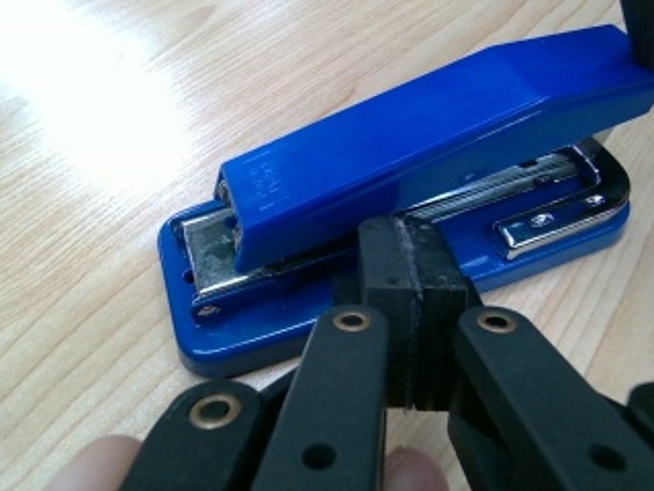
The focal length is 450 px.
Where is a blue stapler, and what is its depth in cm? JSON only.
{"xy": [466, 150], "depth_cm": 9.7}
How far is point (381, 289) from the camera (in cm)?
6.4
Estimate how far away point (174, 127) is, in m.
0.164
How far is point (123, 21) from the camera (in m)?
0.205
